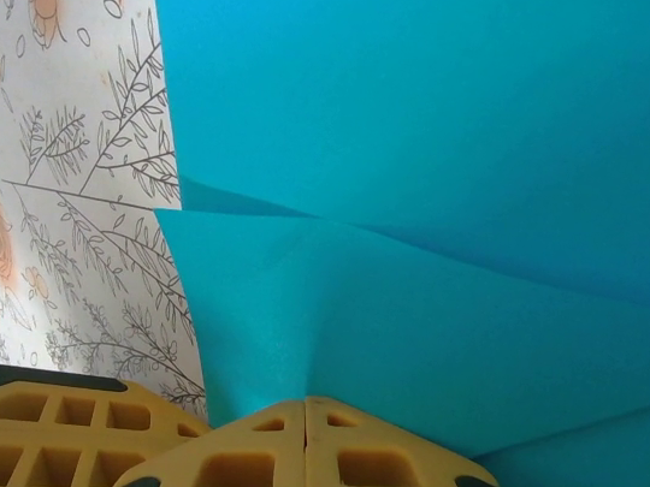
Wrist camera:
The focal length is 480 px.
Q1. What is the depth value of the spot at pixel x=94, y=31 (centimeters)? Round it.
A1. 11

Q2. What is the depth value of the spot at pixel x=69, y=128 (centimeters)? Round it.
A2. 13

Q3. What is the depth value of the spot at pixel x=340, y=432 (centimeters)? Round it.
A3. 8

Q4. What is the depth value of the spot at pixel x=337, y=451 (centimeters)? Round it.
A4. 7

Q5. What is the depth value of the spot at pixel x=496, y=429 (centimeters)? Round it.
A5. 7

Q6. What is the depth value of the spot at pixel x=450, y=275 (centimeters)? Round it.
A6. 7

